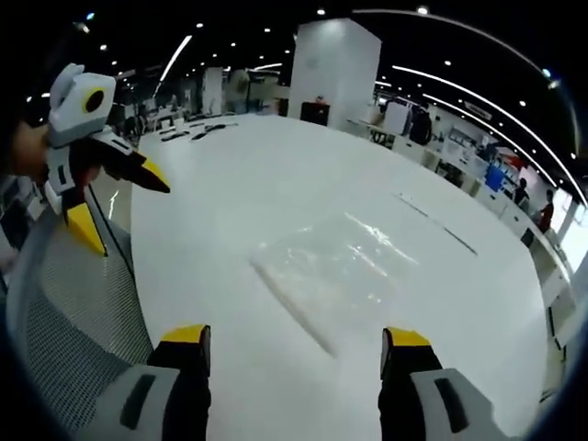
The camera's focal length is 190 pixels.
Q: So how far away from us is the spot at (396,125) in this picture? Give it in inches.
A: 74.4 in.
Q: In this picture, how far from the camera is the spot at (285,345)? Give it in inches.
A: 6.8 in.
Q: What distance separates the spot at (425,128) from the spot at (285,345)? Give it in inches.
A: 102.6 in.
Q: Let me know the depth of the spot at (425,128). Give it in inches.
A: 66.3 in.
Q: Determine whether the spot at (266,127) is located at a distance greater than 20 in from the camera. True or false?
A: True.
